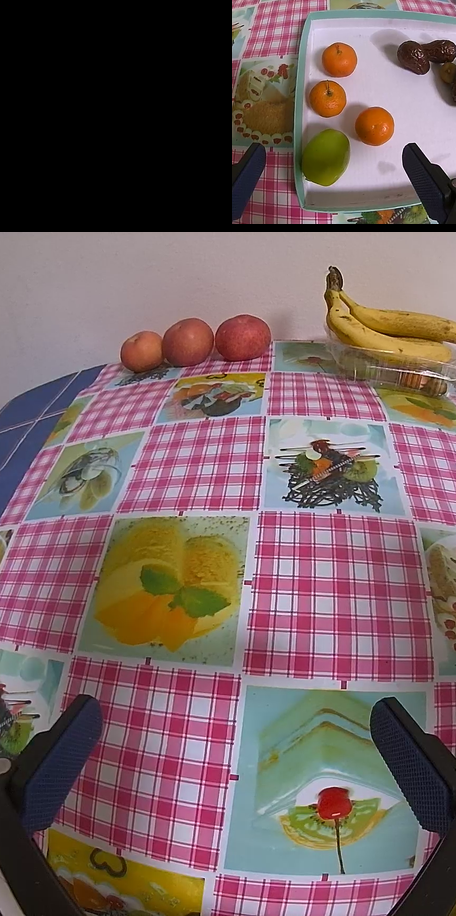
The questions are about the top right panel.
Judging from the image, how far is the round green fruit at pixel 326,157 from the point at 303,45? Measure in centimetres. The point at 303,45 lies at a distance from the round green fruit at pixel 326,157 of about 12.7 cm.
Distance of the round green fruit at pixel 326,157 from the lens? Measure in centimetres. In this image, the depth of the round green fruit at pixel 326,157 is roughly 14.4 cm.
Camera-wise, the point at 360,23 or the point at 330,88, which is closer? In the comparison between the point at 360,23 and the point at 330,88, the closer to the camera is the point at 330,88.
Which one is more distant from the lens: the point at 303,45 or the point at 269,15? In terms of distance to the camera, between the point at 303,45 and the point at 269,15 the larger belongs to the point at 269,15.
